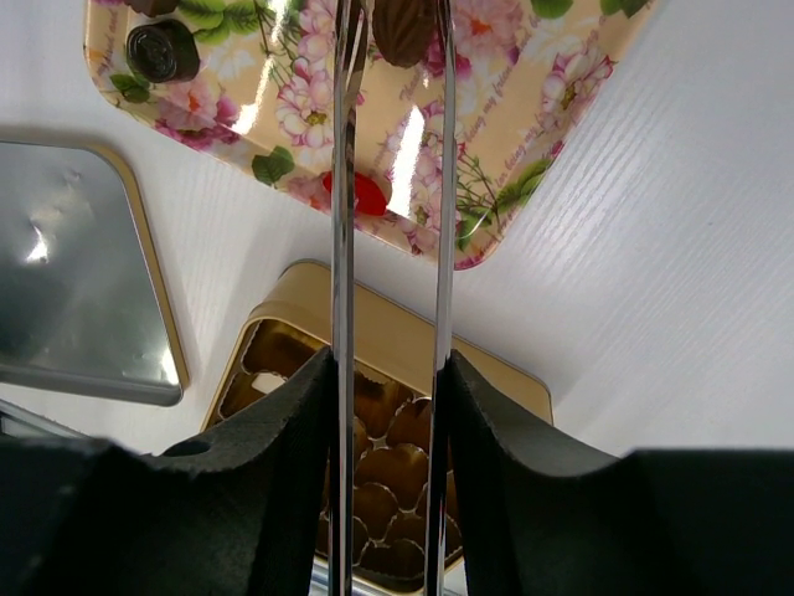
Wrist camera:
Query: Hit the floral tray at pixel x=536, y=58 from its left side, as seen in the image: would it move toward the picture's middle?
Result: no
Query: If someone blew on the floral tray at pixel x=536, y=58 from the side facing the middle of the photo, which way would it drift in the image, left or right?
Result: right
